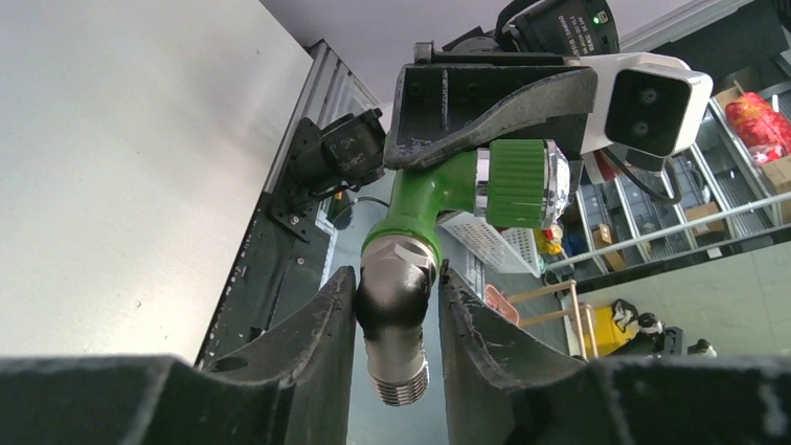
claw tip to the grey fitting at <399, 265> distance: 2 cm
